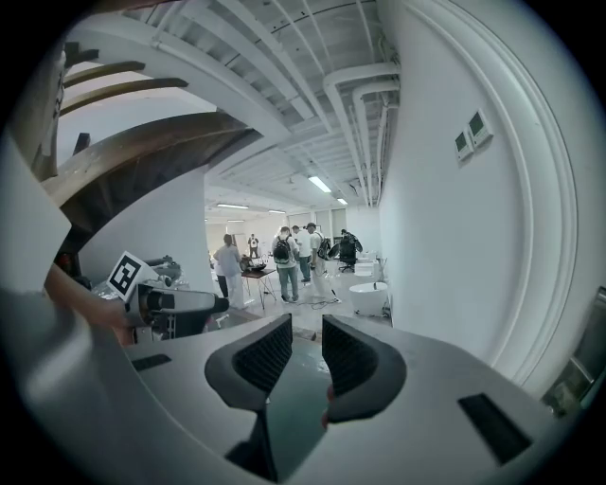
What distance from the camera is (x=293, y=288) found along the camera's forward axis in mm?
3085

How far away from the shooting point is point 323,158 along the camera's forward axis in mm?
2282

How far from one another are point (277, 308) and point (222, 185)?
287.3cm

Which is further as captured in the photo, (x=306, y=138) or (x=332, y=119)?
(x=306, y=138)

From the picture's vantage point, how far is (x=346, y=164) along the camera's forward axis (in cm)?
253.2

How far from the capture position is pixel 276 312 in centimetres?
260.7

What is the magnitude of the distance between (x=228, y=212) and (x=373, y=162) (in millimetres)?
3980

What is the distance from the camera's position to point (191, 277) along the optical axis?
1.773 m

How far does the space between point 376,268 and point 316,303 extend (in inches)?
63.58

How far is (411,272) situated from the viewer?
1.173 m

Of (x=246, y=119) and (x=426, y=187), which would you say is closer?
(x=426, y=187)

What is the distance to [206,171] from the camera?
1887 mm

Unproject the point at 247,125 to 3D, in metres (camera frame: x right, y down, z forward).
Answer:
(-0.576, -1.189, 1.100)

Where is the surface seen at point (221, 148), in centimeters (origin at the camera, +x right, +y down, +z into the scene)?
(-108.4, -124.8, 145.1)

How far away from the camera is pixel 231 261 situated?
8.868 feet

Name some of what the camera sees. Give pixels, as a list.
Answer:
- lock (584, 374)

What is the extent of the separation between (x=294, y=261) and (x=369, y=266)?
1.899 m

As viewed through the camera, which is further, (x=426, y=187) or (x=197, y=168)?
(x=197, y=168)
